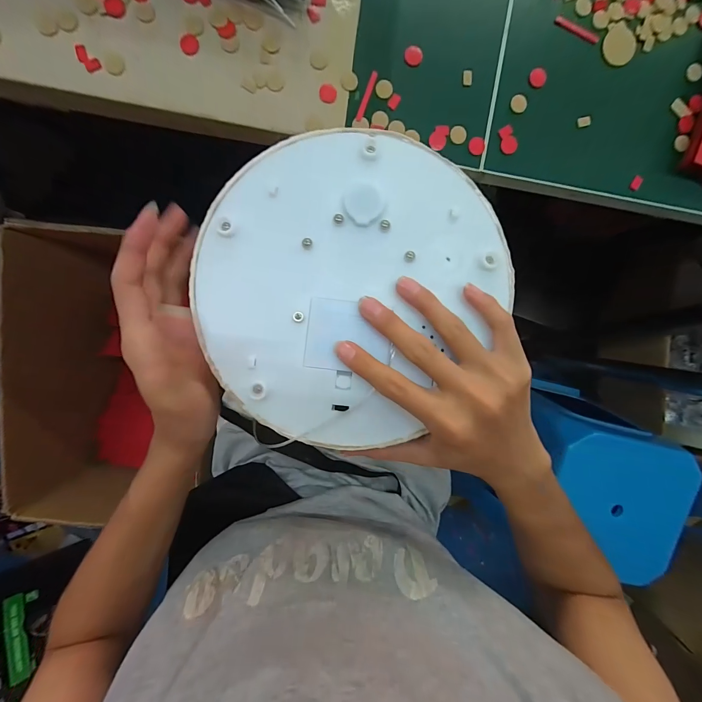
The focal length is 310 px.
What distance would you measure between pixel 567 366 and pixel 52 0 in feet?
3.743

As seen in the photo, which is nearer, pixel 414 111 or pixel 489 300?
pixel 489 300

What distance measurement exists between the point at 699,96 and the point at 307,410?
424 millimetres

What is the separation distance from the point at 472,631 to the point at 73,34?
1.652 ft

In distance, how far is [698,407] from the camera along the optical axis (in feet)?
2.368

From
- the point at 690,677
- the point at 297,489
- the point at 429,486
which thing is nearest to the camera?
the point at 297,489

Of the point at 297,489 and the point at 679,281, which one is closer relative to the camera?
the point at 297,489

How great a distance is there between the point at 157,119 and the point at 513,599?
1.987 feet

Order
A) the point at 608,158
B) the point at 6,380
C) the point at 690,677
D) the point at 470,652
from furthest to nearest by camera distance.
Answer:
the point at 690,677, the point at 6,380, the point at 608,158, the point at 470,652

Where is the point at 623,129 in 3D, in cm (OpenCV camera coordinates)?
(23.3, -19.0, 26.8)

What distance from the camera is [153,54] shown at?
237 mm

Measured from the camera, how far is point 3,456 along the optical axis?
558mm

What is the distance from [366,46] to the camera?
248mm

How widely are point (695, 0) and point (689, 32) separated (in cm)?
2.3

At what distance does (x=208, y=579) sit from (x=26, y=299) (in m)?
0.609

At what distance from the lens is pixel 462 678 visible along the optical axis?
0.176 metres

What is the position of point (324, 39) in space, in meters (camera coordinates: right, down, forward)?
(-0.021, -0.244, 0.245)

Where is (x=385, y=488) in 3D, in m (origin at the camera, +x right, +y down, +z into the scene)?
(0.044, 0.174, 0.397)

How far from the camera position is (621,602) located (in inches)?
11.28

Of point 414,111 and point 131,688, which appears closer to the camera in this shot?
point 131,688

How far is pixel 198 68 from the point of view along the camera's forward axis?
0.789ft

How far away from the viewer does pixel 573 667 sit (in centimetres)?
18.8

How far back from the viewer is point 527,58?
259 millimetres
